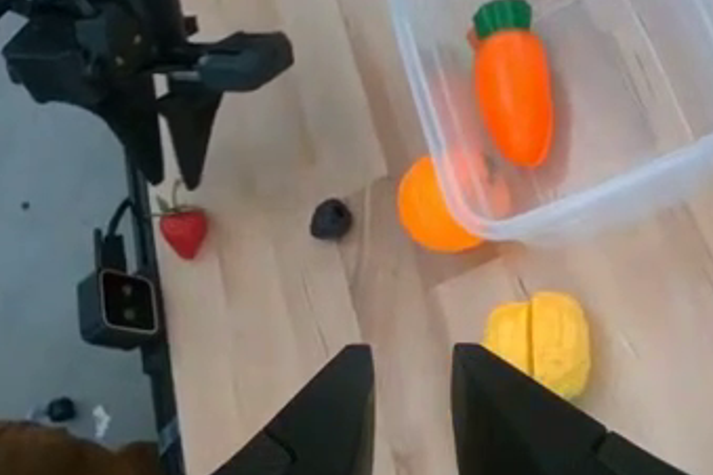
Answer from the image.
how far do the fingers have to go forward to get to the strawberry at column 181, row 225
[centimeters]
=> The strawberry at column 181, row 225: 35.2 centimetres.
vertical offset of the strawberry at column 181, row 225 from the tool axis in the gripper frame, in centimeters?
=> For the arm to point straight at the strawberry at column 181, row 225, its up/down shift in the gripper frame is 9.0 centimetres down.
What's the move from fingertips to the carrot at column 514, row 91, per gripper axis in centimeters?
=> Shift 6.8 centimetres right, 1.3 centimetres up and 25.4 centimetres forward.
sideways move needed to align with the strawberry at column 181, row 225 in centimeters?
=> Estimate: 13.3 centimetres left.
